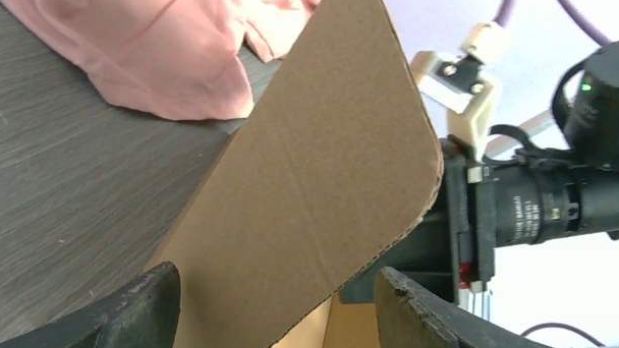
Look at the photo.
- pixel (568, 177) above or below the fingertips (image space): above
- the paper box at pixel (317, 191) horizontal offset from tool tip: right 1 cm
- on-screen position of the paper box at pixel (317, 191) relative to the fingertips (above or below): above
